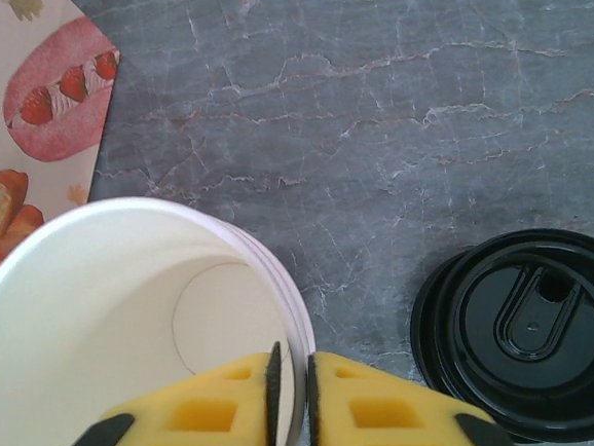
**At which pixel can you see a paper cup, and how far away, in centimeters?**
(x=82, y=313), 13.0 centimetres

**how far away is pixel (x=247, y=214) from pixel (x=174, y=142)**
About 6.7 centimetres.

